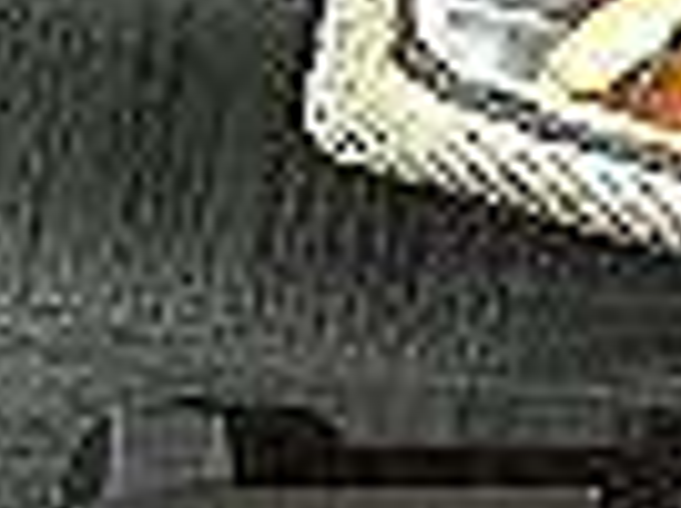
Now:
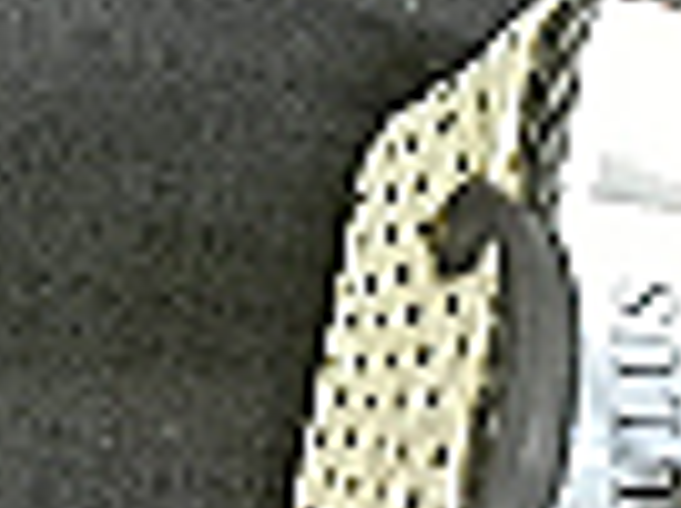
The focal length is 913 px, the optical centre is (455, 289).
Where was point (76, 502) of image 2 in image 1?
out of view
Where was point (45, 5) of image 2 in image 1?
out of view
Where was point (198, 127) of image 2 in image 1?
out of view
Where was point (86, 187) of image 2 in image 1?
out of view
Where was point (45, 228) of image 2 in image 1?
out of view
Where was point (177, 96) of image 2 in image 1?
out of view
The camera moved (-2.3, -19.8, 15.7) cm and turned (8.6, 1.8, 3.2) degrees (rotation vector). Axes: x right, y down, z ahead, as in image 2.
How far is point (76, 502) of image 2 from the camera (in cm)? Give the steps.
In image 1: out of view, so can't triangulate
Estimated depth ~ 33.2 cm
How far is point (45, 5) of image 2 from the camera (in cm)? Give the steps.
In image 1: out of view, so can't triangulate
Estimated depth ~ 34.9 cm
